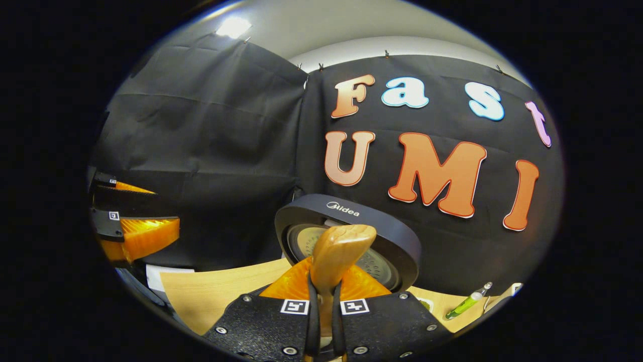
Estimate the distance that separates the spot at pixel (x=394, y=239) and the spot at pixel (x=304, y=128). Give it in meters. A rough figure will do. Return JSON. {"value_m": 0.99}
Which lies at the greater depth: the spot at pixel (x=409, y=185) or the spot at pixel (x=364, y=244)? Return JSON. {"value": "spot at pixel (x=409, y=185)"}
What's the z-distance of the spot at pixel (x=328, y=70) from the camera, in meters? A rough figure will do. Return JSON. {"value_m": 0.86}
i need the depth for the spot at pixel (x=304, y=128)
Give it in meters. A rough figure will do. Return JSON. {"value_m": 0.97}
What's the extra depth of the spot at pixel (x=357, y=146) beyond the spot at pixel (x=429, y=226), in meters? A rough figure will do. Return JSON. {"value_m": 0.22}
